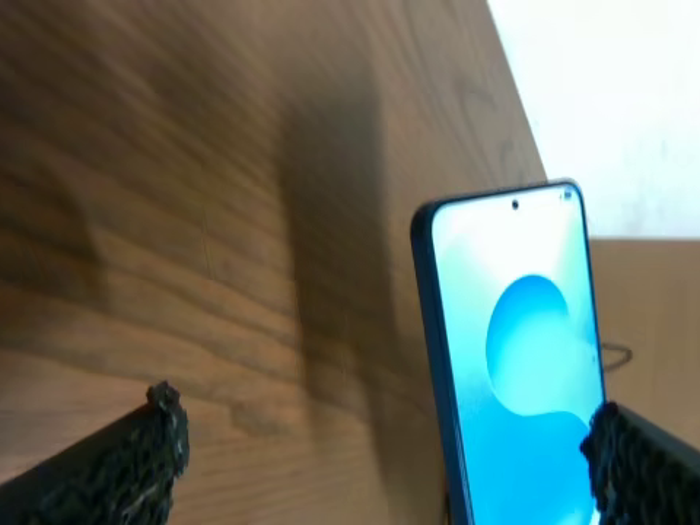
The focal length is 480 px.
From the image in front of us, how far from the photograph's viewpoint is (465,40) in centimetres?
36.4

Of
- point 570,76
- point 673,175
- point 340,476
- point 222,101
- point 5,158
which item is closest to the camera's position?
point 5,158

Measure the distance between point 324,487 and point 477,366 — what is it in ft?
0.42

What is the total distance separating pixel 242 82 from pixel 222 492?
0.478ft

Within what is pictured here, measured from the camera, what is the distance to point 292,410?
20.6 centimetres

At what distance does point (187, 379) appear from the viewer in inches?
6.20

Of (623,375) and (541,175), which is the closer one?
(541,175)

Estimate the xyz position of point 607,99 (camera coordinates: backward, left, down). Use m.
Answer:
(-0.503, -0.288, -0.182)

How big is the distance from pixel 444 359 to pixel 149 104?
0.367 ft

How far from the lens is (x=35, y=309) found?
0.387 feet

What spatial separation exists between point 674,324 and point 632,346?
8.3 centimetres

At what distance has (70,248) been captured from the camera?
0.12 m

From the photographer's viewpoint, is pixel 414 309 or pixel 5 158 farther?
pixel 414 309

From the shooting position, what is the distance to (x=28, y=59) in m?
0.11

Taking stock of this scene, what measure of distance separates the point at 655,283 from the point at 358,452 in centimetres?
81.2

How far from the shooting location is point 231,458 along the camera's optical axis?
17.7 cm

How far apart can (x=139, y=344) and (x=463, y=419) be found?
0.10 m

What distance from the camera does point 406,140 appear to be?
285 mm

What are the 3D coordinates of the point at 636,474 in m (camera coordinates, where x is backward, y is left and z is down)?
(-0.074, -0.047, 0.035)

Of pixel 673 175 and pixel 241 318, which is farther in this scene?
pixel 673 175

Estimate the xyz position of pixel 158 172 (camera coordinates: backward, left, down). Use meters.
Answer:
(-0.143, 0.055, -0.026)

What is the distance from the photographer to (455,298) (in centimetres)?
13.6

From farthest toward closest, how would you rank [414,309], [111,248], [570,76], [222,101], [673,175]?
[673,175] → [570,76] → [414,309] → [222,101] → [111,248]
